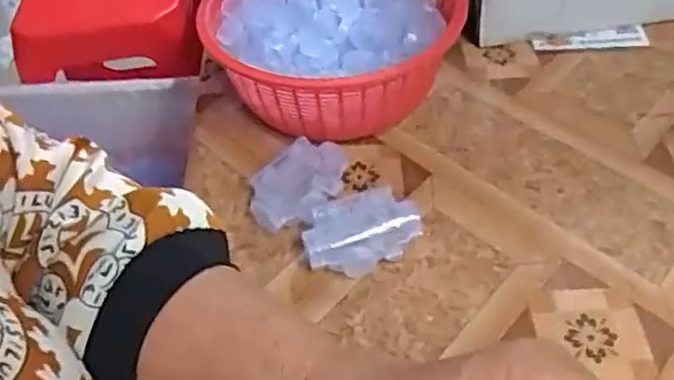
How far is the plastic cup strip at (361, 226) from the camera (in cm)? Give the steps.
Endpoints: (302, 231), (421, 231)
Physical size: about 7.1 cm
Apparent size = 421 - 302 = 119 px
Focal length: about 700 px
Distance from the camera = focal length * physical size / apparent size = 700 * 7.1 / 119 = 41.8 cm
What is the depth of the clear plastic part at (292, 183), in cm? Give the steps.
Endpoints: (255, 219), (340, 146)
Physical size: about 7.3 cm
Apparent size = sqrt((340 - 255)^2 + (219 - 146)^2) = 112 px
Distance from the camera = focal length * physical size / apparent size = 700 * 7.3 / 112 = 45.6 cm
